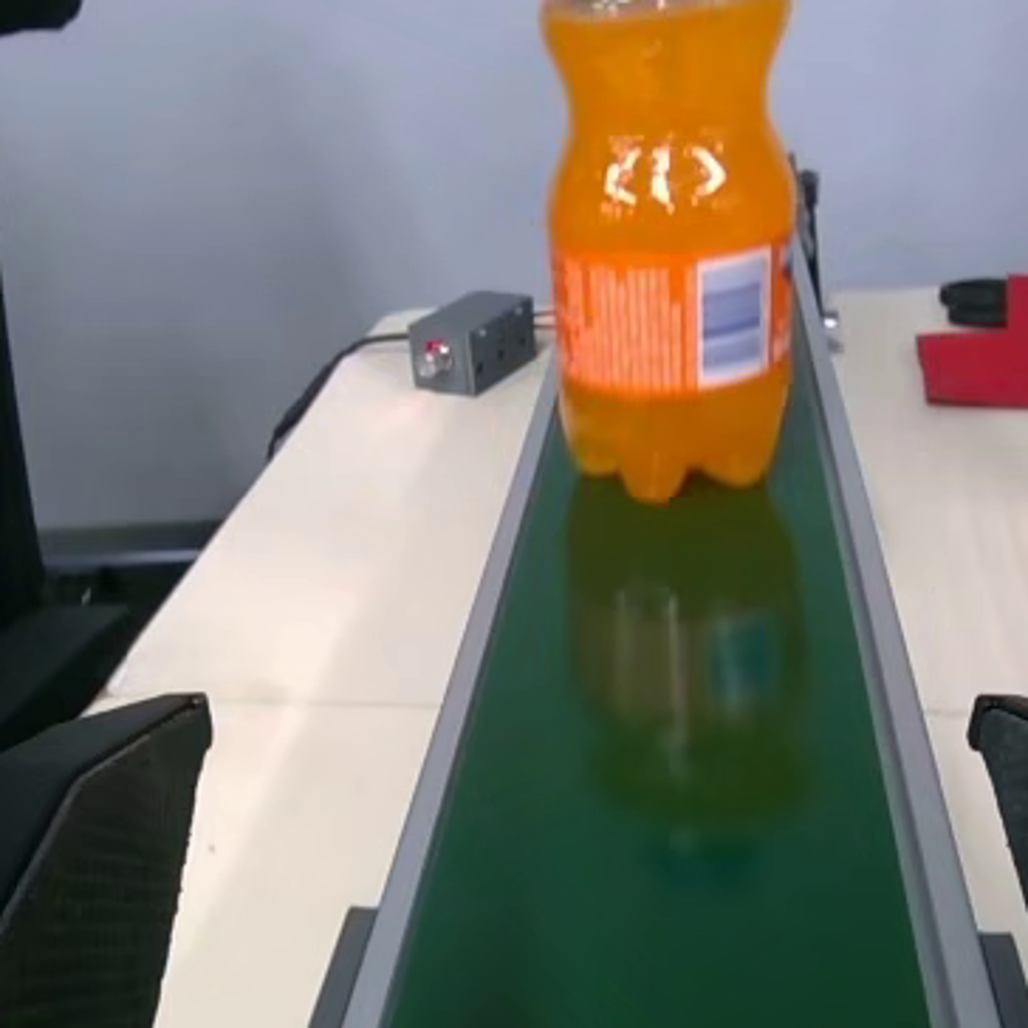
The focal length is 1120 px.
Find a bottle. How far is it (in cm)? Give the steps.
Location: (665, 224)
Endpoints: (550, 238), (793, 230)
Size in the image = √((793 − 550)² + (238 − 230)²) = 243 px
True size ≈ 6.1 cm
Distance = focal length × true size ÷ size in the image = 1120 × 6.1 ÷ 243 = 28.1 cm
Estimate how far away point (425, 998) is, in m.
0.170
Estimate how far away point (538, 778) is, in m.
0.210
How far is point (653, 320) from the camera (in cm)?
27.8
